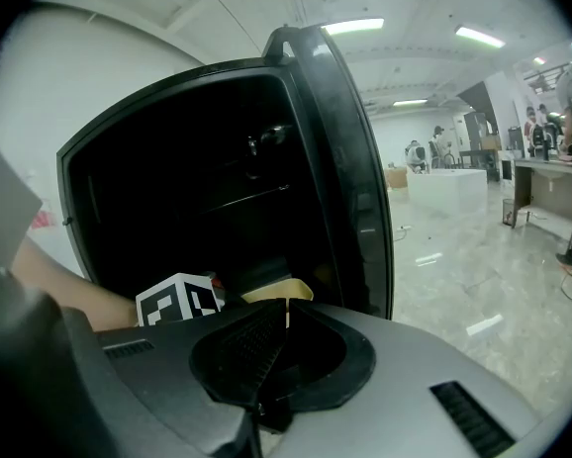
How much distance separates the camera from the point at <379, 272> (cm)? 15.6 cm
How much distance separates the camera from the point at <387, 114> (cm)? 352.0 cm
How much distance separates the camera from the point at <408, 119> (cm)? 330.3 cm
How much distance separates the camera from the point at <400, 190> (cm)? 363.9 cm
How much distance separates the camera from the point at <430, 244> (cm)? 116.7 cm
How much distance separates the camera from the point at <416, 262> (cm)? 105.7 cm
